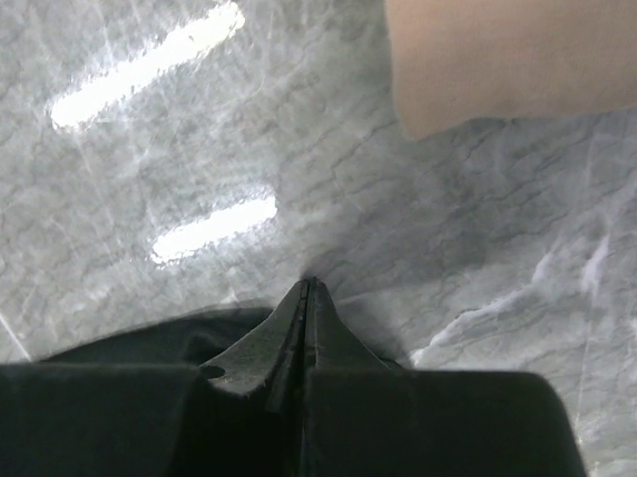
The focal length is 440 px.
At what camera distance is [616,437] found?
0.18 m

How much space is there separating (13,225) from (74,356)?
2.43 inches

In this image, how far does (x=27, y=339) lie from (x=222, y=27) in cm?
15.1

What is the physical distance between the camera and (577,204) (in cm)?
12.4

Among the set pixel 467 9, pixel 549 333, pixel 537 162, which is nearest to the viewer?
pixel 467 9

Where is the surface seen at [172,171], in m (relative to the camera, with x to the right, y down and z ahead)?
(-0.044, -0.020, 0.131)

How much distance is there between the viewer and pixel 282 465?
0.07 m

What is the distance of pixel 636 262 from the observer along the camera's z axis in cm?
13.3

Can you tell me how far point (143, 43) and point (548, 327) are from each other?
0.15 m

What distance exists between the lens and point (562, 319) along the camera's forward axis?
14.7 cm

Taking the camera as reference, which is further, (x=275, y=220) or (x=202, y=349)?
(x=202, y=349)

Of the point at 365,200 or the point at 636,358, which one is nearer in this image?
the point at 365,200

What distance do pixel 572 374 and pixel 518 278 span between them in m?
0.05

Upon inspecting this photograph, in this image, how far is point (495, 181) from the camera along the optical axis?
123 mm

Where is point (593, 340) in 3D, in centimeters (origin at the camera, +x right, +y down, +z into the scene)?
(9.6, 3.6, 15.0)

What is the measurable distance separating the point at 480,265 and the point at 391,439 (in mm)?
118

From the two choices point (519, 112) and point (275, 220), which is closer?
point (519, 112)

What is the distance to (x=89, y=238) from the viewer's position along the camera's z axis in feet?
0.48

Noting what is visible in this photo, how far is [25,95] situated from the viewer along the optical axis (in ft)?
0.40

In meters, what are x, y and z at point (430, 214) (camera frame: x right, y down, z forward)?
(0.033, -0.007, 0.130)

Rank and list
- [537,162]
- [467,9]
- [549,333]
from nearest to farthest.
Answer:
1. [467,9]
2. [537,162]
3. [549,333]

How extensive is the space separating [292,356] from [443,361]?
0.315 ft

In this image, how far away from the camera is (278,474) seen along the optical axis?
0.07 metres
